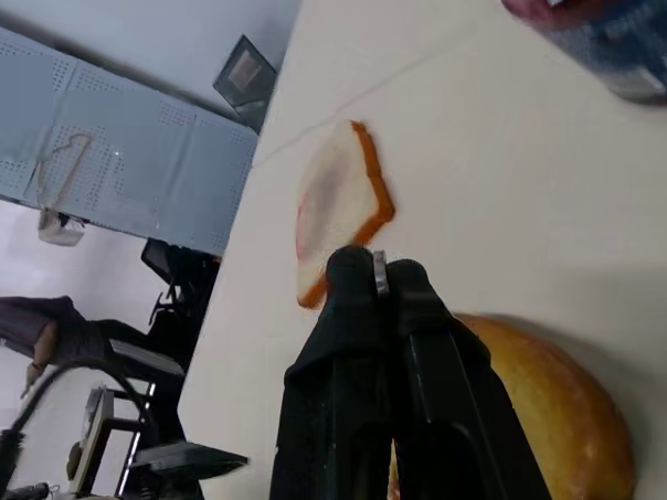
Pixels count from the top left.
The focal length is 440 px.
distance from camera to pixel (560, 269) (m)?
0.154 meters
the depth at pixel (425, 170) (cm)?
25.1 centimeters
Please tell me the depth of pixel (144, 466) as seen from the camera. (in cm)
22.1 centimeters
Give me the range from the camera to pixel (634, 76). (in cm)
12.4 centimeters
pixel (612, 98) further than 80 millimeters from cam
yes
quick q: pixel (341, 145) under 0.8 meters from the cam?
yes
